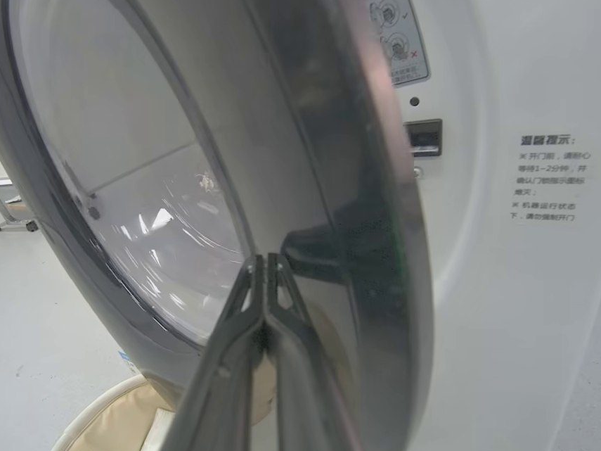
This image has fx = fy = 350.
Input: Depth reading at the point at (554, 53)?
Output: 14.6 centimeters
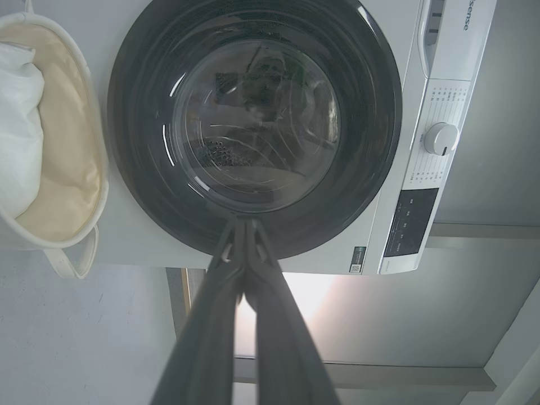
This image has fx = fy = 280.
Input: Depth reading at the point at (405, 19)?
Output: 39.1 centimeters
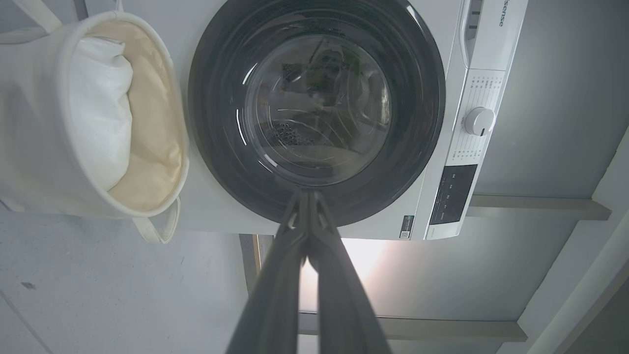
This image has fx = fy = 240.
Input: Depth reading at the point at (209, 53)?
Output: 41.6 centimeters
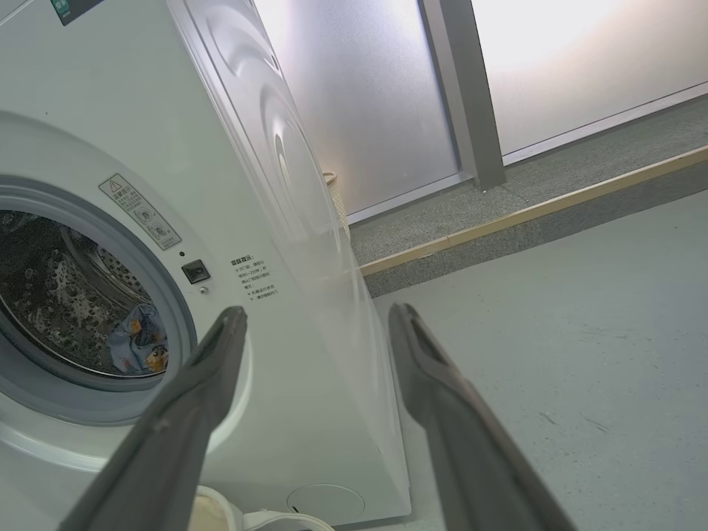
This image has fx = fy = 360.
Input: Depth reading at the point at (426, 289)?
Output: 107.5 centimeters
